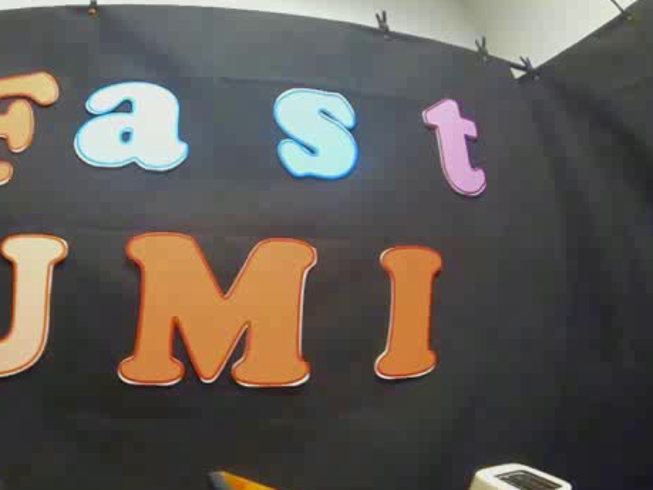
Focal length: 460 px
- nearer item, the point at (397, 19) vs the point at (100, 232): the point at (100, 232)
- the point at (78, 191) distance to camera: 0.767 metres
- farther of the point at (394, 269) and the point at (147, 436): the point at (394, 269)
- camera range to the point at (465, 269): 0.957 metres
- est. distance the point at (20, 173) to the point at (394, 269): 0.779 metres
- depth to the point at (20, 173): 0.722 metres
